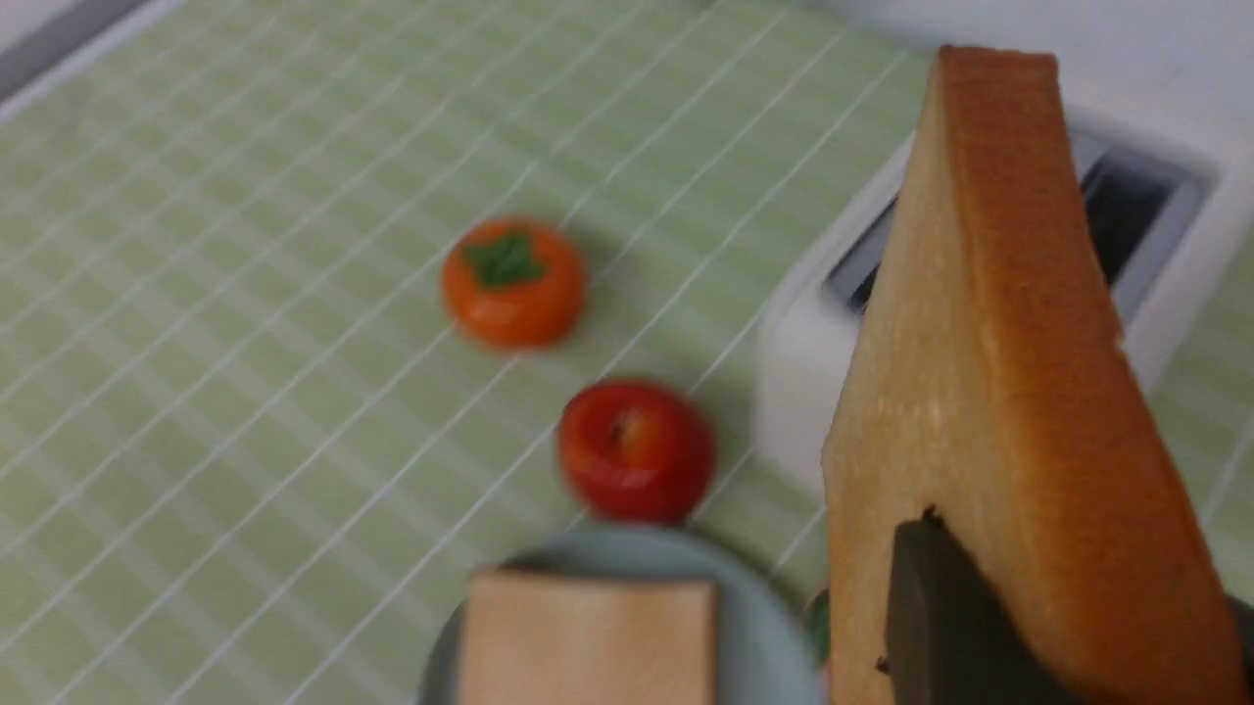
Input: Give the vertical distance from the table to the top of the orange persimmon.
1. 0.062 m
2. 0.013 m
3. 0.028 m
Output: 1.
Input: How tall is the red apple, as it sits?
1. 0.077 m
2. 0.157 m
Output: 1.
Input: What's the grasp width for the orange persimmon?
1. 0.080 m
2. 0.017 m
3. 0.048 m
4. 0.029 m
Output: 1.
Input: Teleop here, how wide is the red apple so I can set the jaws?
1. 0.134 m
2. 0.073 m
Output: 2.
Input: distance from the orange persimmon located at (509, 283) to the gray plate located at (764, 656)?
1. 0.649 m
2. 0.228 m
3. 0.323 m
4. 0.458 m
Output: 2.
